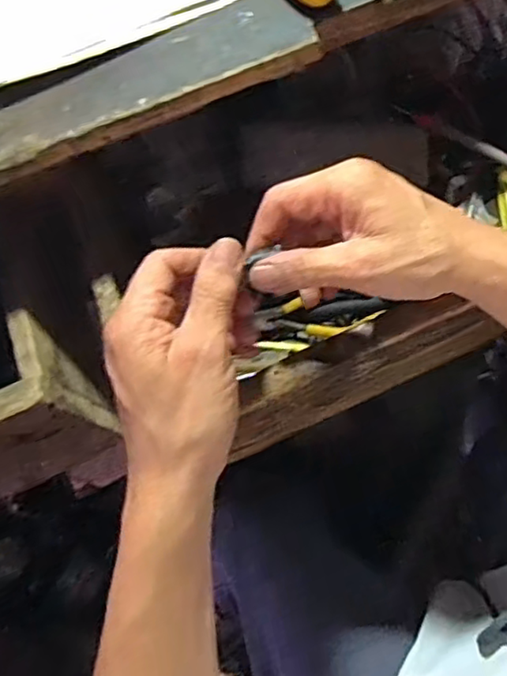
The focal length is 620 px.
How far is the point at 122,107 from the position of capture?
0.365 m

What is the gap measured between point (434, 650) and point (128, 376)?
0.352m

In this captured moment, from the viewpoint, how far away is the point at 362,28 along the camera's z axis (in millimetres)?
365

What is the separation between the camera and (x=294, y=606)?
1.865 feet

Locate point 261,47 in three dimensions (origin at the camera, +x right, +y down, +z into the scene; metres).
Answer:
(0.005, -0.175, 0.358)

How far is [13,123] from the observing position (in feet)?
1.232

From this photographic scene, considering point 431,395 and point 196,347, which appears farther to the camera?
point 431,395

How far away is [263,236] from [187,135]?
18.9cm

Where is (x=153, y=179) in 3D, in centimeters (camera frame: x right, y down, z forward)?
(-7.5, -12.8, 50.0)

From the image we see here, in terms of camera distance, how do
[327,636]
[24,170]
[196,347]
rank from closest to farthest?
[196,347], [24,170], [327,636]

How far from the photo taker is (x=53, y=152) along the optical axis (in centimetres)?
36.4

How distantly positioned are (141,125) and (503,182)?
0.290 m

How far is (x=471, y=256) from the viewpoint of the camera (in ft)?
1.037

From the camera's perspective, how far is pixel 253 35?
0.360 meters

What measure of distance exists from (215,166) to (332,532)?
340 millimetres

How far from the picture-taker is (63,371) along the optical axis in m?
0.449

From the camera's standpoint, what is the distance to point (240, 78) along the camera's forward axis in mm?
360

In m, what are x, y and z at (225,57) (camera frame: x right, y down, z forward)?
(-0.016, -0.169, 0.362)

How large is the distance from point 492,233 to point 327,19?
168 mm

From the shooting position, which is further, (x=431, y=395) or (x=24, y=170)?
(x=431, y=395)

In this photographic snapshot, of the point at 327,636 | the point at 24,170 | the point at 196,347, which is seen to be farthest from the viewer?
the point at 327,636

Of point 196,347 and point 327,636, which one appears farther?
point 327,636

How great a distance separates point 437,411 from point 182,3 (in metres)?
0.424
